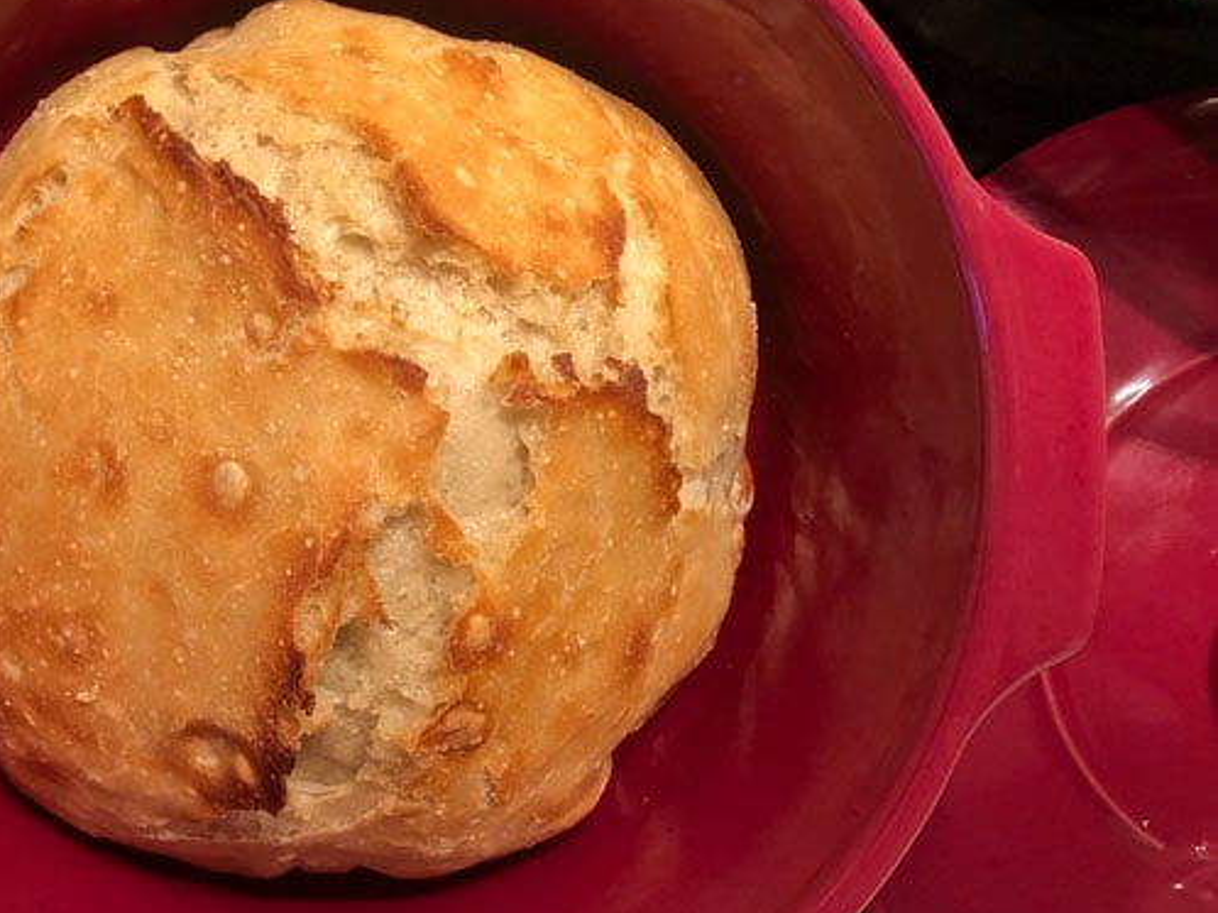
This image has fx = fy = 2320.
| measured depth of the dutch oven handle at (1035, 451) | 446 mm |
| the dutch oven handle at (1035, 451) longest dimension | 86 mm |
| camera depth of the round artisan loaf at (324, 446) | 444 mm |
